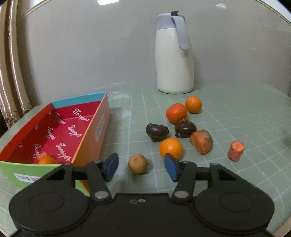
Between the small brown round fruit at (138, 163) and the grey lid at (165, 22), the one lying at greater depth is the grey lid.
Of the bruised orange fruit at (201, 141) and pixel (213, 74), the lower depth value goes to the bruised orange fruit at (201, 141).
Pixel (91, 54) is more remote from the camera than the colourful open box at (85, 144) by 32.1 cm.
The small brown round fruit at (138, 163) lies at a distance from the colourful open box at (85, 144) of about 6.6 cm.
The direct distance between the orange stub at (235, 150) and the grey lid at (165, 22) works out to 37.1 cm.
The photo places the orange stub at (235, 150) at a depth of 14.8 cm.
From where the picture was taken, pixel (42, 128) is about 25.2 cm away.
